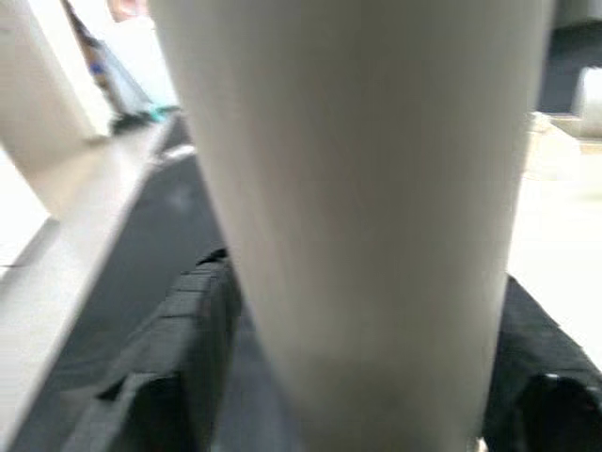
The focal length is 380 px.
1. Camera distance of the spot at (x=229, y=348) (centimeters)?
8.0
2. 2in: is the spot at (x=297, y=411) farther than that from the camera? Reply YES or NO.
YES
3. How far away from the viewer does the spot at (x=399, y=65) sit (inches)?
1.5
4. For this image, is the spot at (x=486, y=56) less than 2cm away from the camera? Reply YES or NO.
NO
